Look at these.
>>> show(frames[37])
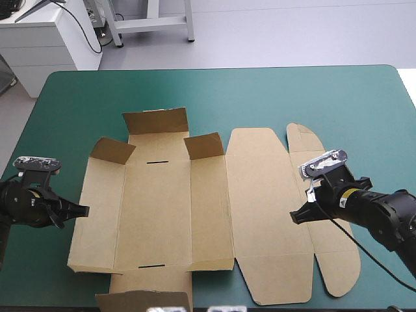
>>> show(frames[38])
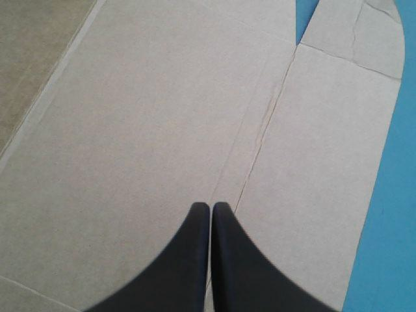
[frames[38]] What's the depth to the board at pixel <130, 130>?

0.270 m.

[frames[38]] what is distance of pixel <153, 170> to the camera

0.261 m.

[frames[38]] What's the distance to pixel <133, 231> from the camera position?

0.247 m.

